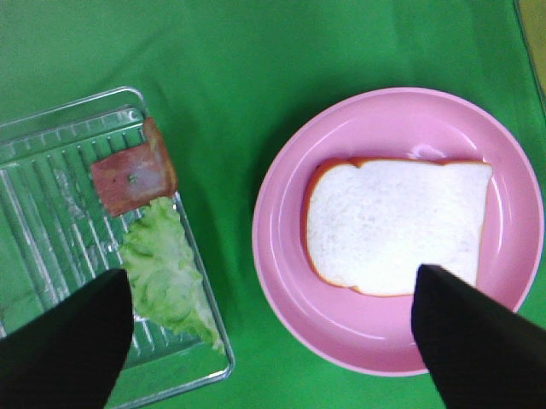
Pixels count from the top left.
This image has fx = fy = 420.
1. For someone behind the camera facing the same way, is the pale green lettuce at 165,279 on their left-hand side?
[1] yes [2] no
1
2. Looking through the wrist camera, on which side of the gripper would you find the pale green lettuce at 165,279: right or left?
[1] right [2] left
2
